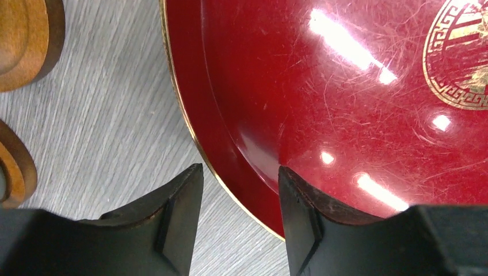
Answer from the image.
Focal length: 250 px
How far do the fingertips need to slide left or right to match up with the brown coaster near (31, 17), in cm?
left: 10.2 cm
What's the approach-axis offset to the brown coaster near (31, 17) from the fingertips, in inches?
1.6 in
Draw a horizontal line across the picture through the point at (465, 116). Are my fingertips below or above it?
below
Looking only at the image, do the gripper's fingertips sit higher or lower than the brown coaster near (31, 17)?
lower
